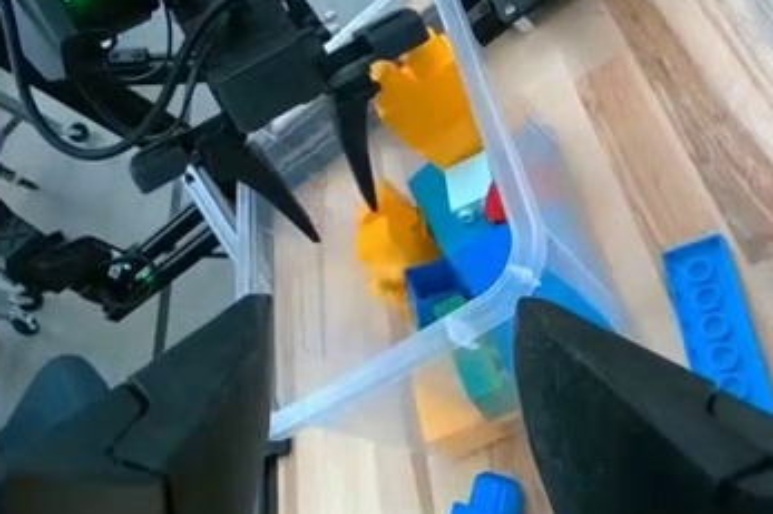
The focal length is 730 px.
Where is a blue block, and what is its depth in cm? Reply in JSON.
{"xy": [700, 274], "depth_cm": 38.0}
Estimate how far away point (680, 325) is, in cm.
37.4
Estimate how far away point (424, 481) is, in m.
0.457
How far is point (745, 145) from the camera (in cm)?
40.2
